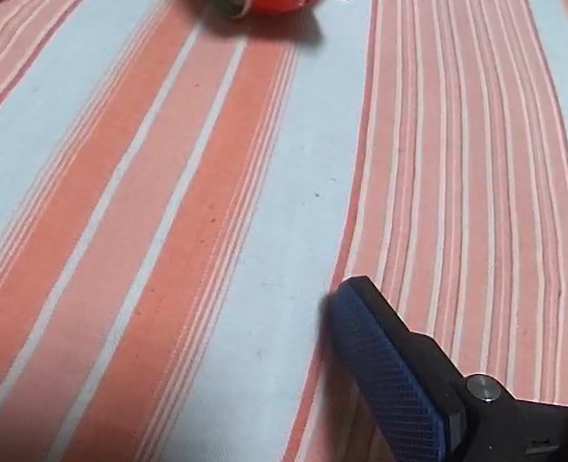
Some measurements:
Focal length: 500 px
measured depth of point (39, 94): 13.2 centimetres
camera range to point (118, 248): 11.5 centimetres
distance between point (226, 166) and point (410, 15): 11.2 centimetres
direct distance point (118, 248)–point (39, 94): 5.7 centimetres
